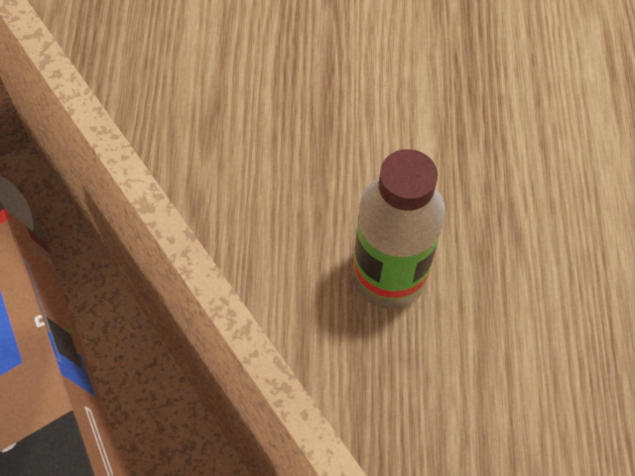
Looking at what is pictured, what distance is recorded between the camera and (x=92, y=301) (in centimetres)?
59.5

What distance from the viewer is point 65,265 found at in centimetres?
60.6

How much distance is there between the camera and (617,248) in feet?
2.035

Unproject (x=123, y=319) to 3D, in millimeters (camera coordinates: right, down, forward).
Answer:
(-119, 50, 590)

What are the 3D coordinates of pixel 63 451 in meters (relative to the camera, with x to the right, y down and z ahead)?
(-0.104, 0.088, 0.394)

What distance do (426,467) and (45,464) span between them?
24.0 cm

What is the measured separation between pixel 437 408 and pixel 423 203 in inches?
5.44

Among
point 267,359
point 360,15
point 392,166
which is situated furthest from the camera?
point 360,15

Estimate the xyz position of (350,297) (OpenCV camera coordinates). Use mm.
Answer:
(21, 38, 602)

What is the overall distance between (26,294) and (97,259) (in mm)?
171

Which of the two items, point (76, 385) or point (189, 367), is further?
point (189, 367)

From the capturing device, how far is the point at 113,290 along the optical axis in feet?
1.965

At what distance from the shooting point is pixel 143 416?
0.562m

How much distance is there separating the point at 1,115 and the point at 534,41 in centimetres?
37.4

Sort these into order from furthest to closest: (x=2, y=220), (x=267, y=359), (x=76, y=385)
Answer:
(x=2, y=220)
(x=76, y=385)
(x=267, y=359)

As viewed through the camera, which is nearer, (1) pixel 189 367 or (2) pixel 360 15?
(1) pixel 189 367

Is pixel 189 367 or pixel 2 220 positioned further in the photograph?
pixel 189 367

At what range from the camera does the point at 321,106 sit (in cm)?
66.8

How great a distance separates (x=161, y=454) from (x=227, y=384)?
15.6 centimetres

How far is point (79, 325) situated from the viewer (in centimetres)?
58.8

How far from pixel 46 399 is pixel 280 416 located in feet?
0.403

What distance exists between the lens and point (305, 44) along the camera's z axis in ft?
2.271

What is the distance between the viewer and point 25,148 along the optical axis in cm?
64.5
